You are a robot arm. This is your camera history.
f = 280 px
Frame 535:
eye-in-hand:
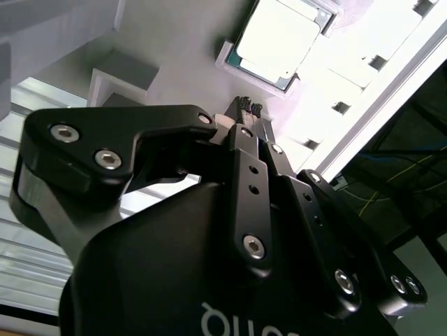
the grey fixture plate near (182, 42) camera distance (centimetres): 18.9
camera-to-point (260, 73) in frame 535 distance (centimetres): 18.7
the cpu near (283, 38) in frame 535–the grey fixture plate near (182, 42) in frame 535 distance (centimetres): 6.7
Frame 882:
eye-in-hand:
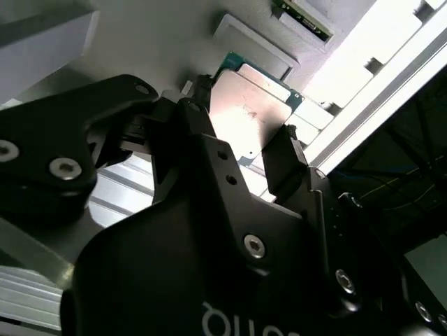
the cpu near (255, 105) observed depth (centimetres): 14.6
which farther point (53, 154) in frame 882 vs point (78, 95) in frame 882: point (78, 95) in frame 882
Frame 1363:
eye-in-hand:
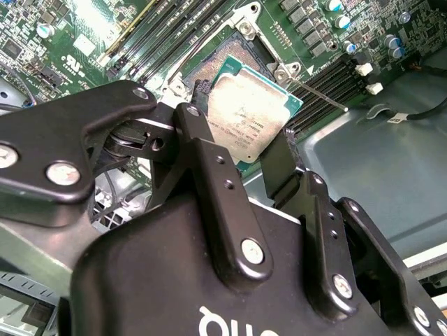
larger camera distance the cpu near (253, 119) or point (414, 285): cpu near (253, 119)
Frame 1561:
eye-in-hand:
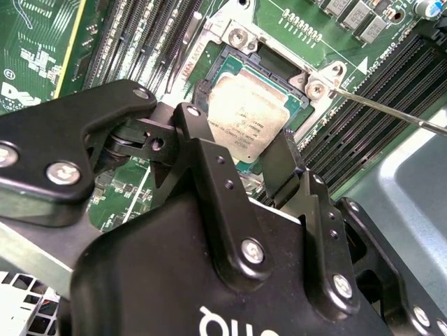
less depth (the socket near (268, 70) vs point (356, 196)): socket near (268, 70)
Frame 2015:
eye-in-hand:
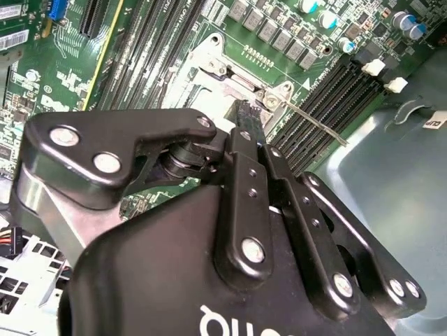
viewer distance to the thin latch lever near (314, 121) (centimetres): 19.9
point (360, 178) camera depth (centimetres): 19.0
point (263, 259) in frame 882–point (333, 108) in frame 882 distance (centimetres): 18.2
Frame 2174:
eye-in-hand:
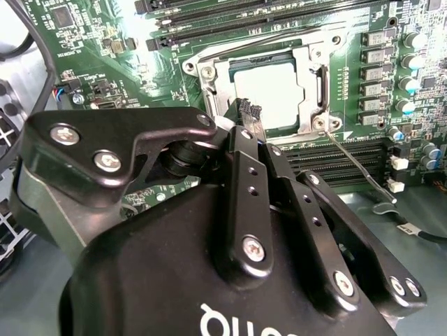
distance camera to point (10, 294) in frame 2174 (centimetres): 21.2
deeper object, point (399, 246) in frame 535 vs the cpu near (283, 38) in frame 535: point (399, 246) in frame 535
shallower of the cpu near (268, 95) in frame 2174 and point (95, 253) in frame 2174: point (95, 253) in frame 2174
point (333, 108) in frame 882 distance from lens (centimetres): 21.6
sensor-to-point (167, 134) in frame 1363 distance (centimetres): 10.8
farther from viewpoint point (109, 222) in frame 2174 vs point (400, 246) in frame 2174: point (400, 246) in frame 2174
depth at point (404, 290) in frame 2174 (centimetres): 8.9
